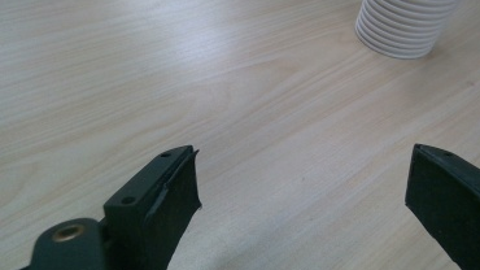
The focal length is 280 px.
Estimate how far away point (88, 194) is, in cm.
15.3
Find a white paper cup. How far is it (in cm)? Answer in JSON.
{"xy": [405, 12], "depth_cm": 21.5}
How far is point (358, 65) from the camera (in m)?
0.235
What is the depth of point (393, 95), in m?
0.217
